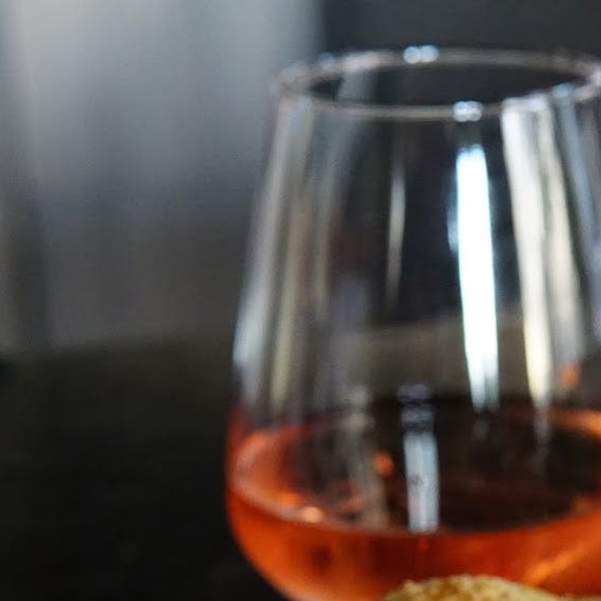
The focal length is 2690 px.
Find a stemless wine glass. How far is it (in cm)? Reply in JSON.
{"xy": [444, 335], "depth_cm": 53.9}
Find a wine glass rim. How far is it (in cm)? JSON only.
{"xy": [340, 63], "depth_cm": 55.3}
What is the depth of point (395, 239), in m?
0.532
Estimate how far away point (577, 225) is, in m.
0.546
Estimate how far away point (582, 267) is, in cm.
54.8
